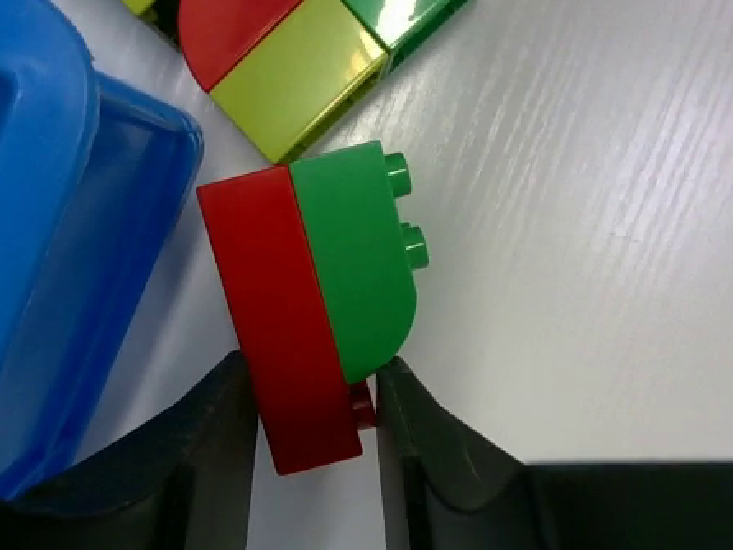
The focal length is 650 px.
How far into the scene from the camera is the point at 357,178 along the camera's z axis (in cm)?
12.8

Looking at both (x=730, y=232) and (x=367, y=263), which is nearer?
(x=367, y=263)

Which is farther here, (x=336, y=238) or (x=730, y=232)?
(x=730, y=232)

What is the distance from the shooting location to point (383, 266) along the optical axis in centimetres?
13.1

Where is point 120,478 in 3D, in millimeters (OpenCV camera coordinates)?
(-30, 25, 77)

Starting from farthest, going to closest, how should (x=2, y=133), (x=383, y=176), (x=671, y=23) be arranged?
(x=671, y=23), (x=383, y=176), (x=2, y=133)

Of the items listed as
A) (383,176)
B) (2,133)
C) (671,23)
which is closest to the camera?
(2,133)

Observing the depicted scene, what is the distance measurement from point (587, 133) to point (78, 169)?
0.123 meters

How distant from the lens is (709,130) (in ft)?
0.525

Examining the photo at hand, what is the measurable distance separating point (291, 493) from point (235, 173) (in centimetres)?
8.4

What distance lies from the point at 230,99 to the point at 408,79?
4.9 centimetres

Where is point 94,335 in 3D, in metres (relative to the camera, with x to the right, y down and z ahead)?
(-0.063, 0.014, 0.147)

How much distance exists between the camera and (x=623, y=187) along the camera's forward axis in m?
0.161

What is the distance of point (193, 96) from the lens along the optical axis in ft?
0.508

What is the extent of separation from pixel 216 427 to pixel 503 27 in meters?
0.114

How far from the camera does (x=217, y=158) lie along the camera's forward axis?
157 millimetres

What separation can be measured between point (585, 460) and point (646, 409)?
0.021 meters

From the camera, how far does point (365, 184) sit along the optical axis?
0.422ft

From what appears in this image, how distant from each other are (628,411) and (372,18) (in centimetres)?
11.7

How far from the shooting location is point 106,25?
0.498 ft

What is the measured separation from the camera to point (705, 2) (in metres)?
0.156

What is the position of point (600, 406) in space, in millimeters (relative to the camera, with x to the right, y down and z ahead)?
(61, 34, 168)

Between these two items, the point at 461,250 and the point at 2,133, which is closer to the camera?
the point at 2,133
